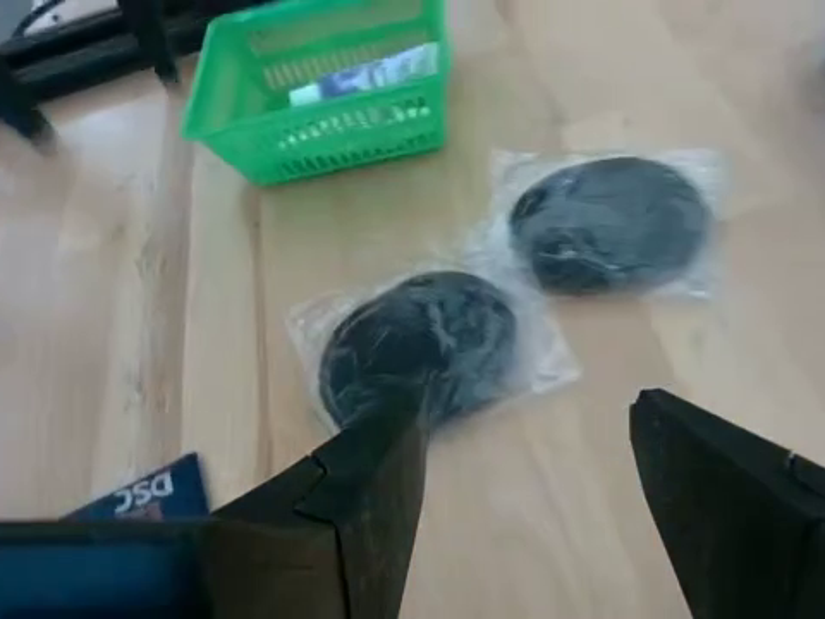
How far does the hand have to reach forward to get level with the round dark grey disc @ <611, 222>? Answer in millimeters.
178
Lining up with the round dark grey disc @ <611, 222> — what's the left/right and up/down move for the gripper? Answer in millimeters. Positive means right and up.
(+57, +2)
